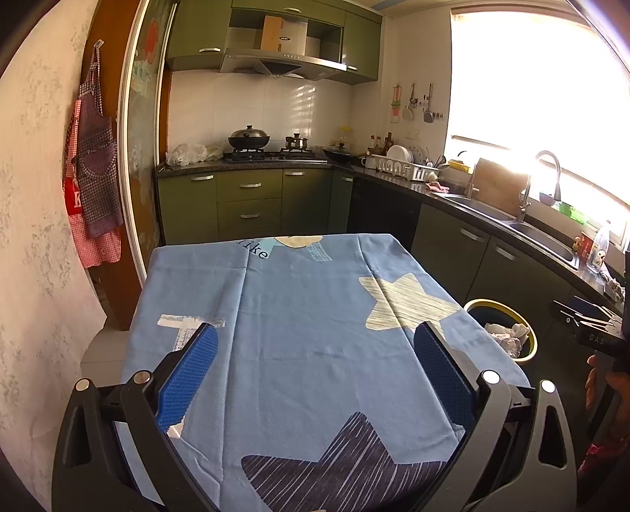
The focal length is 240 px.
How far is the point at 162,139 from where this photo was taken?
4.722 ft

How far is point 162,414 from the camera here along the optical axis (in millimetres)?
56

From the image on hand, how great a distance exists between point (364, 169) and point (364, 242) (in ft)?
3.939

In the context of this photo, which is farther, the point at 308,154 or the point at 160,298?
the point at 308,154

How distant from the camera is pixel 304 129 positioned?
2028 millimetres

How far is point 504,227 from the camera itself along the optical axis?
2.428 ft

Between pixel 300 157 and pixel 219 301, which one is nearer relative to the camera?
pixel 219 301

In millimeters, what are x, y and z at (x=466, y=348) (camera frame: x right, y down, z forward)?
(257, 148, 328)

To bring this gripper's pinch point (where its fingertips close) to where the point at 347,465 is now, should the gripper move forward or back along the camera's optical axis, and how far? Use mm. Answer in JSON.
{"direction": "forward", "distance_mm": 49}

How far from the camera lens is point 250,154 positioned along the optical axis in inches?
66.61

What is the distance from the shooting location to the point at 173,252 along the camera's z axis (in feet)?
1.610

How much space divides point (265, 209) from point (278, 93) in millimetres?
1122

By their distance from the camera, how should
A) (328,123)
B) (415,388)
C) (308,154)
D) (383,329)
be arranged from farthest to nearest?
(328,123) > (308,154) > (383,329) > (415,388)

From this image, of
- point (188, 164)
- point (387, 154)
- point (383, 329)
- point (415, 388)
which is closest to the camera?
point (415, 388)

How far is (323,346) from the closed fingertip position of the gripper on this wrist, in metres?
0.220

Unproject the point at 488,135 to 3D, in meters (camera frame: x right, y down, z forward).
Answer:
(1.141, -0.809, 1.112)

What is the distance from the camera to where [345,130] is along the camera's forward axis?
213.3 centimetres

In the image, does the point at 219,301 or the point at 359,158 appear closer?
the point at 219,301

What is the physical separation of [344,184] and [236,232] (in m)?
0.845

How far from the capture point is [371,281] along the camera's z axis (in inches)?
19.41

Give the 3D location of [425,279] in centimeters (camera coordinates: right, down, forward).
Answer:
(26.0, 4.4, 51.5)

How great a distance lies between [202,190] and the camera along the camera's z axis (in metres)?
1.440

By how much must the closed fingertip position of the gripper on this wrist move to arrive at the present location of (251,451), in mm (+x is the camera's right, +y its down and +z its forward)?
(-62, 161, 55)

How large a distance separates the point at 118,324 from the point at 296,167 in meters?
1.571

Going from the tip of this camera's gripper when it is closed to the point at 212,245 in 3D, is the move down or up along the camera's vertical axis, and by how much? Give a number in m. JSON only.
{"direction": "up", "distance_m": 0.070}

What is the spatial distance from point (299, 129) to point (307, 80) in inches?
20.07

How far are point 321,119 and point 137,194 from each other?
70.35 inches
